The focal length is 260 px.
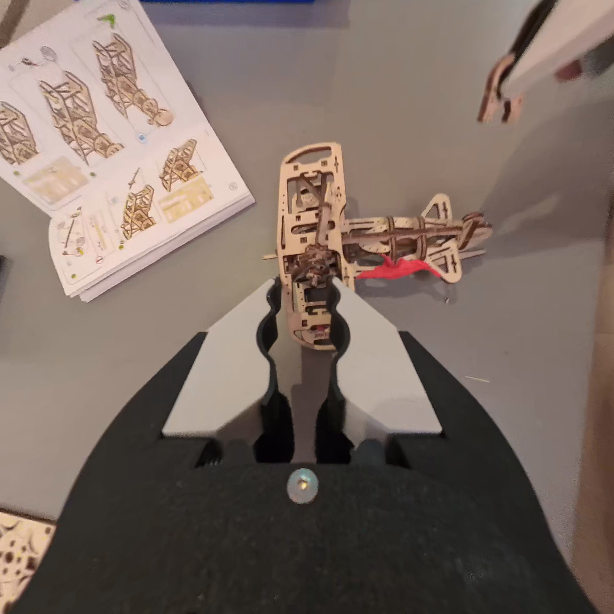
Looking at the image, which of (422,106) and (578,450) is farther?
(422,106)

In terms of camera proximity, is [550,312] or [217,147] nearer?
[550,312]

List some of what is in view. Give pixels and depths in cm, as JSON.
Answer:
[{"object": "wooden model plane", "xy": [318, 232], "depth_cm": 15.0}, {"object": "grey tabletop", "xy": [398, 99], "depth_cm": 21.3}, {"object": "open instruction booklet", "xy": [99, 149], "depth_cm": 21.3}]

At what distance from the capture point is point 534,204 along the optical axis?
0.186 m

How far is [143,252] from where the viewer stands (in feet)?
0.658

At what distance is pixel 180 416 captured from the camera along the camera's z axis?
0.066 metres

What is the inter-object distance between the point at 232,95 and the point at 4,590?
16.45 inches

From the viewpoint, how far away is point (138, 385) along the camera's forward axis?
19.8 centimetres

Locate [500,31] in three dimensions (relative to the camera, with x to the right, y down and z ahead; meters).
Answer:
(0.159, -0.228, 0.213)

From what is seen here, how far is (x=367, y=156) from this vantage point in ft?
0.682

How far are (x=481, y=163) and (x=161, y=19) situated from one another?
33.6 centimetres

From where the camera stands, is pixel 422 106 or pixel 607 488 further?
pixel 422 106

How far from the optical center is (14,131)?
190mm

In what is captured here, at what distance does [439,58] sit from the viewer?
0.215 meters

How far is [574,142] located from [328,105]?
189 millimetres

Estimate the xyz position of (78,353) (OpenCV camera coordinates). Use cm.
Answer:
(-18.4, 3.8, 20.8)

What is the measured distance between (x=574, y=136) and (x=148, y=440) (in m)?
0.312

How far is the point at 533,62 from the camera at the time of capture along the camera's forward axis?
0.087m
